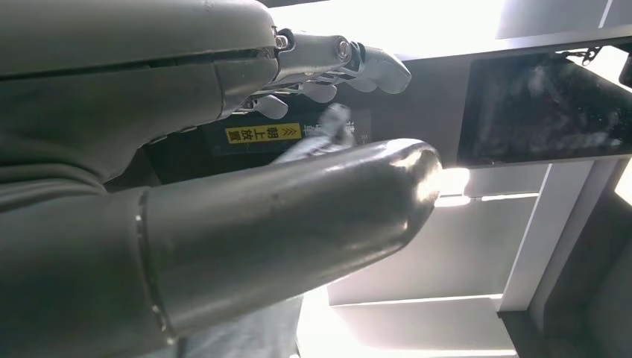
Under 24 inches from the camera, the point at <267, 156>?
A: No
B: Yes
B
